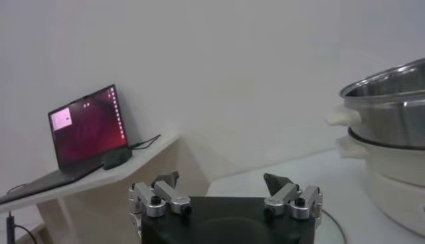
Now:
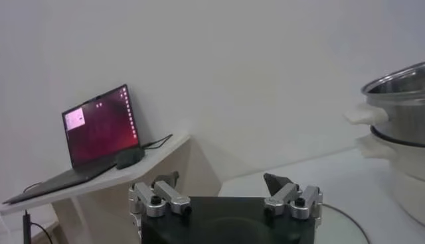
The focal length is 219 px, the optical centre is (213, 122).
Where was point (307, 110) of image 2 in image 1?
[293, 111]
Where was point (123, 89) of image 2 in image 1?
[111, 89]
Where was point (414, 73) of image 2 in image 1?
[386, 77]
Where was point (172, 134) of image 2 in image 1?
[160, 135]
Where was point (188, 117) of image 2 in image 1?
[177, 117]
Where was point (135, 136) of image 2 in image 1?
[123, 136]
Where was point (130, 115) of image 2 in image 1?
[118, 116]
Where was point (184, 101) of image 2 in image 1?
[173, 101]
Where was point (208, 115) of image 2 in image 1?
[197, 116]
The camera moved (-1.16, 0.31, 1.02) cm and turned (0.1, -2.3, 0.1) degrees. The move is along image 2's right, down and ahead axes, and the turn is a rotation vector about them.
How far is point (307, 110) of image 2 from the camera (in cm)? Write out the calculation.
In image 1: (293, 111)
Lens distortion: small
With the camera's turn undone = (293, 111) rotated by (-0.1, 2.3, -0.1) degrees = (303, 111)
Disparity in x = 303 - 307 = -4 px, too small to triangulate
Estimated depth ~ 69.1 cm
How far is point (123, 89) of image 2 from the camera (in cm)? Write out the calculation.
In image 1: (111, 89)
Lens distortion: small
With the camera's turn undone = (111, 89) rotated by (-0.1, 2.3, -0.1) degrees = (121, 90)
Disparity in x = 121 - 123 = -2 px, too small to triangulate
Estimated depth ~ 83.0 cm
